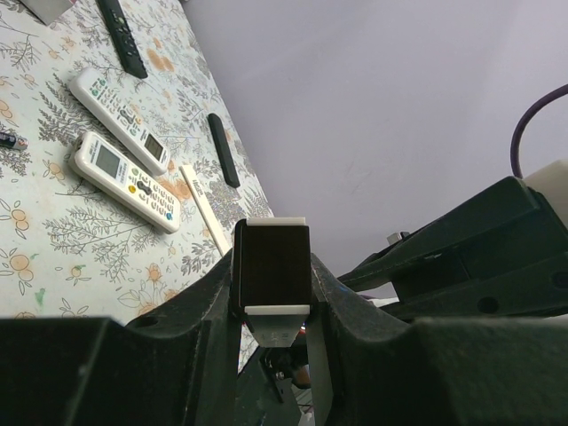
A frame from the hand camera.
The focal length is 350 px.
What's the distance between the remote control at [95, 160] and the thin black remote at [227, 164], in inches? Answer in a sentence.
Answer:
The estimated distance from the thin black remote at [227, 164] to the remote control at [95, 160] is 13.3 inches.
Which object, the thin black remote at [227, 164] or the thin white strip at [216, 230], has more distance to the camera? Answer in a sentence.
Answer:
Between the thin black remote at [227, 164] and the thin white strip at [216, 230], the one lying at greater depth is the thin black remote.
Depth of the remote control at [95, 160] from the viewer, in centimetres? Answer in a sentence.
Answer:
Relative to the camera, the remote control at [95, 160] sits at a depth of 31.2 centimetres.
